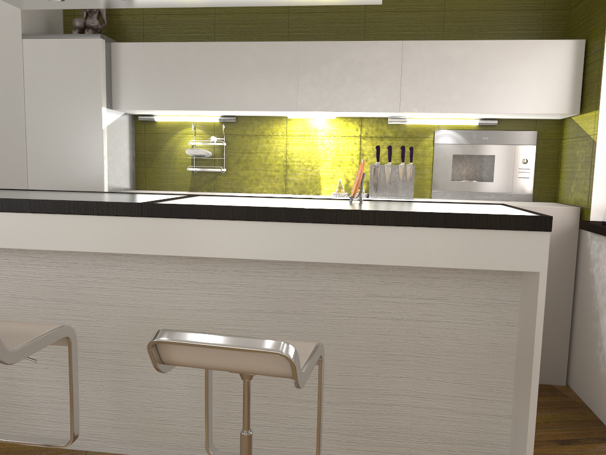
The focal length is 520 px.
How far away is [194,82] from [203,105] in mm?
155

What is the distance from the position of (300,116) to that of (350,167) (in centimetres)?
50

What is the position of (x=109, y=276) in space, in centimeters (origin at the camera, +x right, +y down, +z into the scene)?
(-83, 21, 224)

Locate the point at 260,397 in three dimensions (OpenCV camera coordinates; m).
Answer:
(-0.18, 0.72, 2.22)

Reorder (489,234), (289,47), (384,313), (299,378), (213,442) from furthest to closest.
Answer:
(289,47) → (213,442) → (384,313) → (489,234) → (299,378)

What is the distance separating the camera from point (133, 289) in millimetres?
2235

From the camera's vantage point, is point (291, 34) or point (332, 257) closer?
point (332, 257)

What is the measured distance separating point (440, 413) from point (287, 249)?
0.93 meters

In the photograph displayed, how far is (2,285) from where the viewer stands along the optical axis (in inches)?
91.0

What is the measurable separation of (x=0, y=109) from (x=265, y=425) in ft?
8.91

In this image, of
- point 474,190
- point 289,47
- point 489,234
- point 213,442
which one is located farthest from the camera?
point 474,190

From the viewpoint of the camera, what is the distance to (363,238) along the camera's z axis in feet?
6.18

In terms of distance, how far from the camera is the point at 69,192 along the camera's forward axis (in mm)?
2585

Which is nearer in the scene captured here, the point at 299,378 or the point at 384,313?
the point at 299,378

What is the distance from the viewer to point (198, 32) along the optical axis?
3.69 metres

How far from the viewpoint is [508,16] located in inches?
135

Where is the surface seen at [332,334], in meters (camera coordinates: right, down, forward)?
(0.12, 0.44, 2.15)

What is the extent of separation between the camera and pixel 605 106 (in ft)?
9.51

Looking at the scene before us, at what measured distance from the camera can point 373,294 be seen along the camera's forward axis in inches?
83.0

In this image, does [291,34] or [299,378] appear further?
[291,34]

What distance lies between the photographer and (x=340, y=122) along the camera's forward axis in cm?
363

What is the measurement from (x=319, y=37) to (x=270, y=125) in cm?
68

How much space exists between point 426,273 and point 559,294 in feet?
4.92
